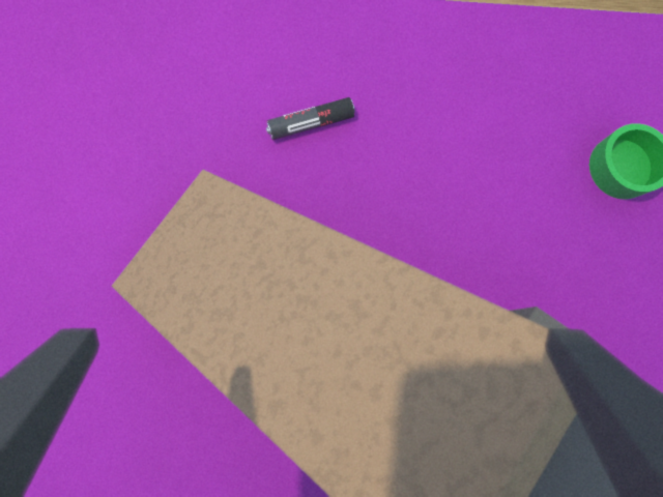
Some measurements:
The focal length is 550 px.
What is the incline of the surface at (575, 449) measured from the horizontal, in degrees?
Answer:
0
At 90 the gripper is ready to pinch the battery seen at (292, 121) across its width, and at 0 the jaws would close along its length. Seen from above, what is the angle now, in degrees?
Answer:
18
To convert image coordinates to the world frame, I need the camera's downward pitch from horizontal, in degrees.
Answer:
80
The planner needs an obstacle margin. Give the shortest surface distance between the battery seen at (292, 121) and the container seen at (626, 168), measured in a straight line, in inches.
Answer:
4.9
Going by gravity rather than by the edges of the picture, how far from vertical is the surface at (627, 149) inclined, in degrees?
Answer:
90
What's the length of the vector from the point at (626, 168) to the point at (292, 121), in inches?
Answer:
6.9
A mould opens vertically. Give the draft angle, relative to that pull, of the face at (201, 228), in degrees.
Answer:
50
